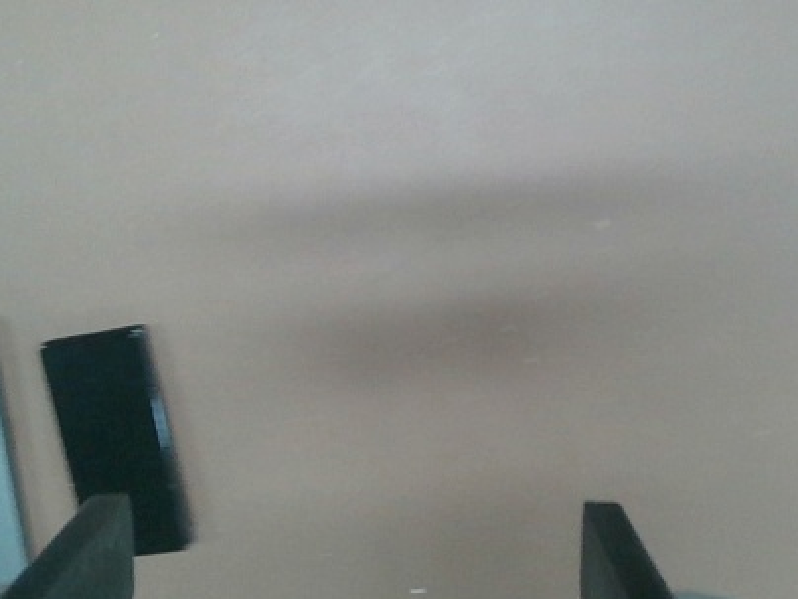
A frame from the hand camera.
How far ahead of the fingertips, along the gripper's axis, is the black phone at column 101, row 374 in millimetres? Digits only.
Answer:
343
Which way to the black phone from the tool tip, left or right?
Answer:
left
